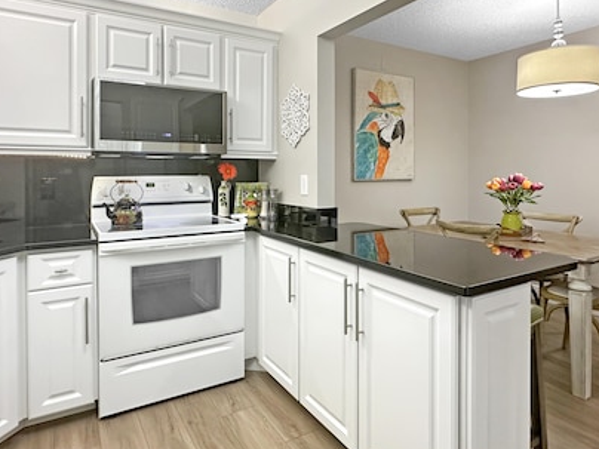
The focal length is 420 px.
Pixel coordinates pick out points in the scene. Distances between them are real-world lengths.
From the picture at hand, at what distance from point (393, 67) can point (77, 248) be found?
330 centimetres

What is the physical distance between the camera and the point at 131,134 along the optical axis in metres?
2.29

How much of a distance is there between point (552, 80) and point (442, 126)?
1.96m

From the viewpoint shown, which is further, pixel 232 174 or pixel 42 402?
pixel 232 174

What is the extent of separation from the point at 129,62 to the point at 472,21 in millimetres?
2736

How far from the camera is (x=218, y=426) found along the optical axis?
6.95 feet

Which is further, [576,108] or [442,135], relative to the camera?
[442,135]

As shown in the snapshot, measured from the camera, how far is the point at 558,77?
258cm

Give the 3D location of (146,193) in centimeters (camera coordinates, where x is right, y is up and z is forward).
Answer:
(-93, 19, 252)

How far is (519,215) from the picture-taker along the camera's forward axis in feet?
9.69

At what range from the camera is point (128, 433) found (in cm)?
206

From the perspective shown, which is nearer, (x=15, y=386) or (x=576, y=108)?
(x=15, y=386)

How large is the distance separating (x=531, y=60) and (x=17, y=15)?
9.93 feet

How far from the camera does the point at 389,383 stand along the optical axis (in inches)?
60.6

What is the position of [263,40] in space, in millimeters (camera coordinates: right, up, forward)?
(-245, 1244, 2763)

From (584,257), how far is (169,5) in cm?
304

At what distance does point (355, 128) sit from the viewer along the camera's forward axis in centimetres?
384

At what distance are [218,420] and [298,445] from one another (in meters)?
0.45

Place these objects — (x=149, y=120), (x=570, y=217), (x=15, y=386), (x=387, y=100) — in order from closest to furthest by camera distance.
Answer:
(x=15, y=386), (x=149, y=120), (x=570, y=217), (x=387, y=100)

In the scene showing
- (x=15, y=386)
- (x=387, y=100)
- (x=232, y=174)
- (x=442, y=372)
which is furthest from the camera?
(x=387, y=100)

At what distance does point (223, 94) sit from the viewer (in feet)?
8.27

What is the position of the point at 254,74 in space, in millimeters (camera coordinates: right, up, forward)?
(-302, 1004, 2745)

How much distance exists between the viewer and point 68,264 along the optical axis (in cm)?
204
